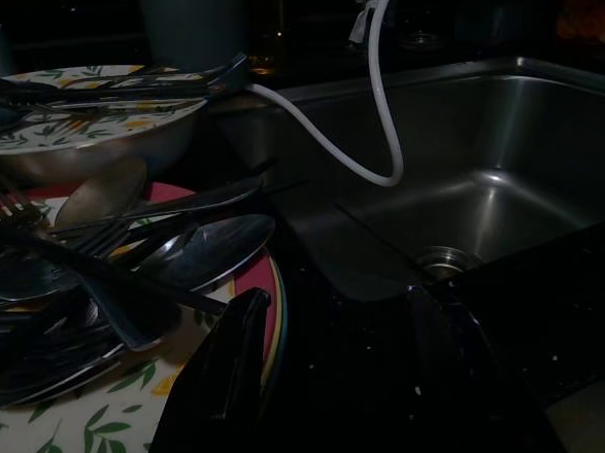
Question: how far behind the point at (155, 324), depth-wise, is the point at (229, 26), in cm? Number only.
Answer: 30.3

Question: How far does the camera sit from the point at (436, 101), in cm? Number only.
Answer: 59.9

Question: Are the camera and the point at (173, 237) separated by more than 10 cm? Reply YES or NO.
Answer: YES

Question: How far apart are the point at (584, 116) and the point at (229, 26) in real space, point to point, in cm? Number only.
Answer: 48.7

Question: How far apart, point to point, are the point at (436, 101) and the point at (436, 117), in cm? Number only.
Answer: 2.5

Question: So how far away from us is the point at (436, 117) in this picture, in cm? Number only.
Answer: 61.2

